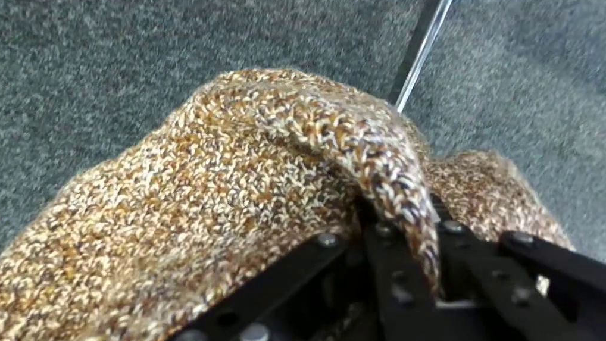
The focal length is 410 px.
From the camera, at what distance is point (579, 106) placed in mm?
1103

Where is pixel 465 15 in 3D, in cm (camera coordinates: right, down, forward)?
(38.4, -36.5, 94.1)

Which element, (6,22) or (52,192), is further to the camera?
(52,192)

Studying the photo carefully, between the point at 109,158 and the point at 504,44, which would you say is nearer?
the point at 109,158

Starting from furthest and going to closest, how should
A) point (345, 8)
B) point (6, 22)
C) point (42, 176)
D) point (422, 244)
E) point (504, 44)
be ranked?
point (504, 44) > point (345, 8) > point (42, 176) > point (6, 22) > point (422, 244)

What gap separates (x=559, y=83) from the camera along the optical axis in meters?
1.064

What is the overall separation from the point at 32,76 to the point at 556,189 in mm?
1295

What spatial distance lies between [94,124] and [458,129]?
81.5 cm

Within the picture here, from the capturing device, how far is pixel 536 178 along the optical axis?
1.118 m

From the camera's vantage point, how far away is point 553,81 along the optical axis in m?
1.057

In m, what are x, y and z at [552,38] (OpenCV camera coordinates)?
(0.643, -0.341, 1.024)

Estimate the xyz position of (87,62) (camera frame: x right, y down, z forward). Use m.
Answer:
(-0.393, -0.198, 0.753)

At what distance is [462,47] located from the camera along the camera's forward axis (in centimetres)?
95.8

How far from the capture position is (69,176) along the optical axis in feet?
2.588

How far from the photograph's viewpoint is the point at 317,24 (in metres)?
0.850

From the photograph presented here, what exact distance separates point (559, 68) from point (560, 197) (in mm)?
369

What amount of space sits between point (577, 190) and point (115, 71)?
1245mm

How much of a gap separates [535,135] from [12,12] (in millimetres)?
1199

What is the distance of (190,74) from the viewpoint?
2.641ft

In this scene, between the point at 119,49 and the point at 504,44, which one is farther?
the point at 504,44

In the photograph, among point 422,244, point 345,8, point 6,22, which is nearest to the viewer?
point 422,244

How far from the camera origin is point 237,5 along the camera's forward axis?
2.618ft

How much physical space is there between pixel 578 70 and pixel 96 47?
1167 millimetres
